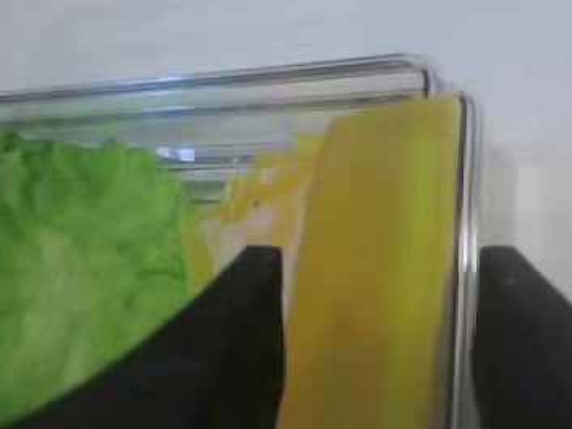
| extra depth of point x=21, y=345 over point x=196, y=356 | 19cm. |
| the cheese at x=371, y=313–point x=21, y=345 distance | 15cm. |
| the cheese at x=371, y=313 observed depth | 17cm. |
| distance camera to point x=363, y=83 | 19cm. |
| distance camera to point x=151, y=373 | 8cm. |
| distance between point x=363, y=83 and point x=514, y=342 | 11cm. |
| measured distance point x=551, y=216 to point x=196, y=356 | 16cm. |
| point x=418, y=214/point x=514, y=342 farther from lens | Point x=418, y=214. |
